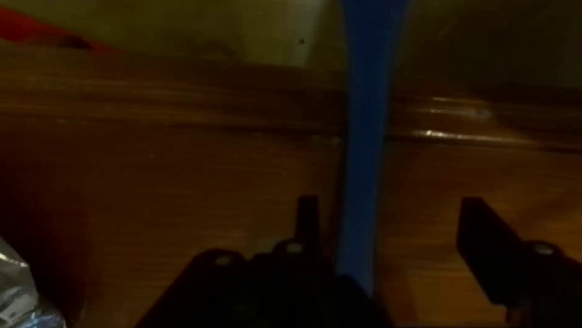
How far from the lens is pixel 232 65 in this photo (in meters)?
0.193

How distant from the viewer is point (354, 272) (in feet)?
0.633

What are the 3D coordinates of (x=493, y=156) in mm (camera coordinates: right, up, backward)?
(86, 3, -188)

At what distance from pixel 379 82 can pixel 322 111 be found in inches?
1.28

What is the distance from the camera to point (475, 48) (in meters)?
0.324

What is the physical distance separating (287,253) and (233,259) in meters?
0.014

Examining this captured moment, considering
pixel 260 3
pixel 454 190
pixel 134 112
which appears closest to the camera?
pixel 134 112

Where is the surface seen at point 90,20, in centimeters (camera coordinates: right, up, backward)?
(-13.2, 9.5, -30.5)

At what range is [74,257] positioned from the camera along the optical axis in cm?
21.6

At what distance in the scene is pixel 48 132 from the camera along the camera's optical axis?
176 mm

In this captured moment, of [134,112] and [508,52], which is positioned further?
[508,52]

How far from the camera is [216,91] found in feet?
0.596

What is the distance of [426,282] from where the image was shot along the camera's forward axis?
235 millimetres

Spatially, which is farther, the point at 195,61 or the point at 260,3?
the point at 260,3

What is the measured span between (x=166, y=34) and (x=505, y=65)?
24.5 cm

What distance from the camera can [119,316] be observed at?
0.245m

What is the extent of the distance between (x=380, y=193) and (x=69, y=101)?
0.130 meters
